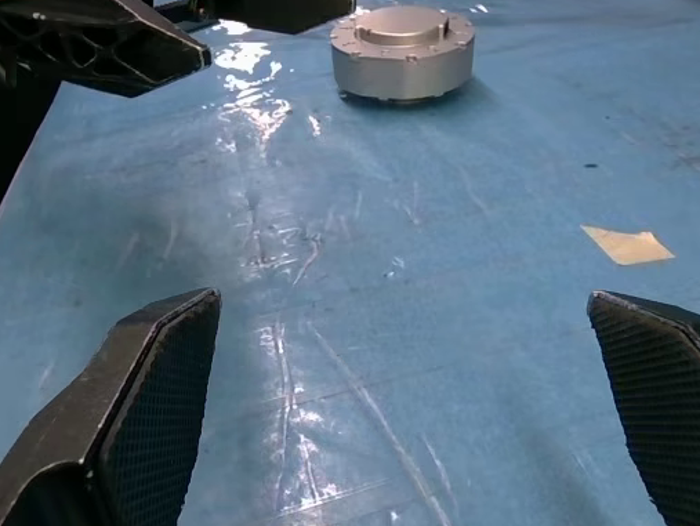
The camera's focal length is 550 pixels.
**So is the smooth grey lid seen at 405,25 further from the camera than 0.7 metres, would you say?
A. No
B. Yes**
A

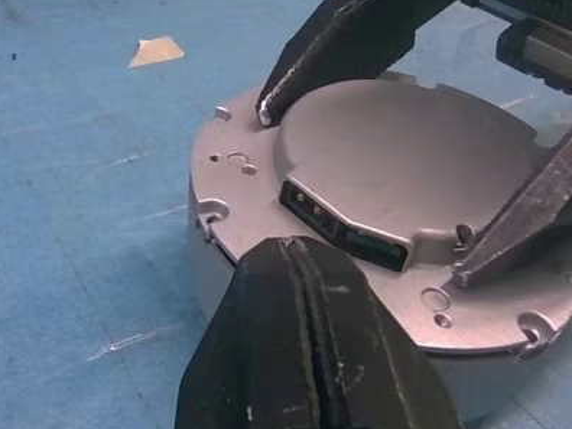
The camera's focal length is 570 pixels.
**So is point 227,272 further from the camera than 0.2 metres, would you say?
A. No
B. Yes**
A

